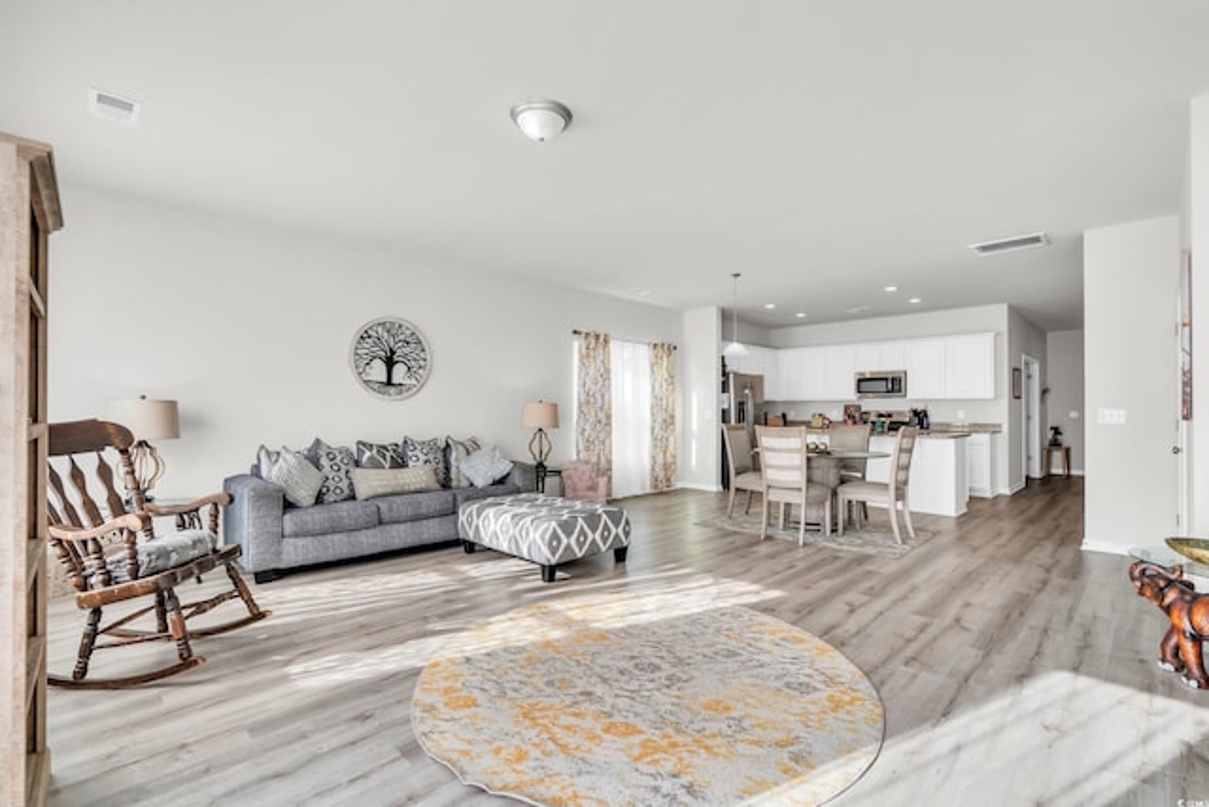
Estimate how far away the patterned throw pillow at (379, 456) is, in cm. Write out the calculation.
Opposite edges: (355, 453), (401, 456)
True size ≈ 39.1 cm
Size in pixels = √((401 - 355)² + (456 - 453)²) = 46 px
Focal length ≈ 590 px
Depth = focal length × true size / size in pixels = 590 × 39.1 / 46 = 501.5 cm
